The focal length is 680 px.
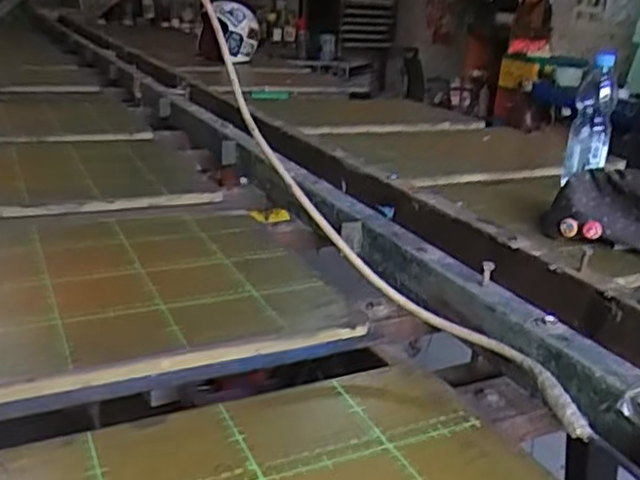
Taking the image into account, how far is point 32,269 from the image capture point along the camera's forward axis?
2.532 feet

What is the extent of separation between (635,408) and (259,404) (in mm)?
292

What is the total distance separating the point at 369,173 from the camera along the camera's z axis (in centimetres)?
110.0

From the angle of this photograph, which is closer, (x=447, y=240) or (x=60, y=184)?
(x=447, y=240)

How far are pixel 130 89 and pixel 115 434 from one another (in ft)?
5.17

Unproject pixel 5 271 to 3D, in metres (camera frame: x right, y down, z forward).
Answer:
(-0.352, 0.035, 0.762)

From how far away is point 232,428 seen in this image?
0.52 metres

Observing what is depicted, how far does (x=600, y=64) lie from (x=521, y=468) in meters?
0.80

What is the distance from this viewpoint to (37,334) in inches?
25.45

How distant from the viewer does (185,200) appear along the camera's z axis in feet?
3.53

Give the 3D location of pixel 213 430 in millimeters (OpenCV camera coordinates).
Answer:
(-81, 145, 517)

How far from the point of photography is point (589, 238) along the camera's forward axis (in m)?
0.89

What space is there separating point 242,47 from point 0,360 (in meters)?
2.24

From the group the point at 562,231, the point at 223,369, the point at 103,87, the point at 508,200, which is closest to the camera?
the point at 223,369

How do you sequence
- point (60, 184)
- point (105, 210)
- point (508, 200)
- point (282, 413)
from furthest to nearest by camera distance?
point (508, 200) > point (60, 184) > point (105, 210) > point (282, 413)

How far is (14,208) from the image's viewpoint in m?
0.97

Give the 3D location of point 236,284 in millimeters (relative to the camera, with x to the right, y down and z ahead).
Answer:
(-93, 49, 758)

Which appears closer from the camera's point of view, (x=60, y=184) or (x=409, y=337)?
(x=409, y=337)

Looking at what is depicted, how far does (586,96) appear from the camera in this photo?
115.6 centimetres

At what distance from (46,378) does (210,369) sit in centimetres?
15.0

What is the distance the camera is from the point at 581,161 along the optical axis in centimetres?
114.2

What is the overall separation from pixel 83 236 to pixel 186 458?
489 mm

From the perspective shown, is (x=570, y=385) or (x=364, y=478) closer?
(x=364, y=478)
